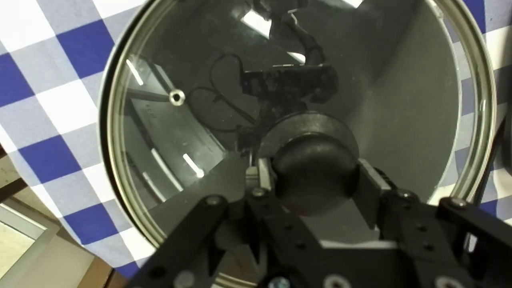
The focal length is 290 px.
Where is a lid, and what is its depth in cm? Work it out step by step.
Position in the image: (226, 66)
Edges: (100, 130), (490, 71)
Size in pixels = √((490 − 100)² + (130 − 71)²) = 394 px
Actual size ≈ 25.1 cm
Depth = focal length × actual size / size in pixels = 290 × 25.1 / 394 = 18.5 cm
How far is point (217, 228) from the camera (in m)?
0.105
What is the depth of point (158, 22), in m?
0.179
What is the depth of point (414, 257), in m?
0.083
